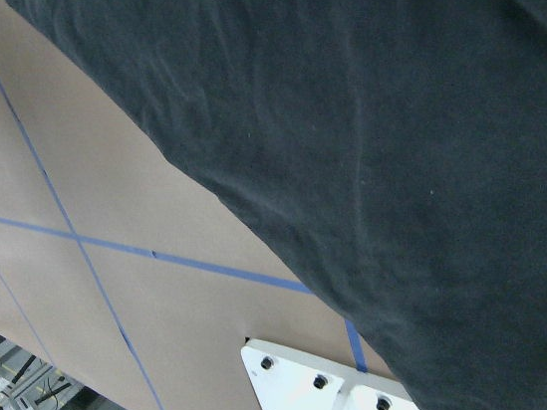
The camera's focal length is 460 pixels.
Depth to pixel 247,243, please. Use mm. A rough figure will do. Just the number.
404
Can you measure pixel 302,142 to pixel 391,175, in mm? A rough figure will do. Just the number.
62
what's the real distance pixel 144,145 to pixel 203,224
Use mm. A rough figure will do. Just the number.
89
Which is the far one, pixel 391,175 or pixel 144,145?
pixel 144,145
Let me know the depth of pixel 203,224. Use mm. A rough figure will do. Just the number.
426
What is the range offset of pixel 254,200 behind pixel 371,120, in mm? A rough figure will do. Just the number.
84
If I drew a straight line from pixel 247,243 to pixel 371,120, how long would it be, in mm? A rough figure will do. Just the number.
178
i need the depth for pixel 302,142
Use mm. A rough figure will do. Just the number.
303
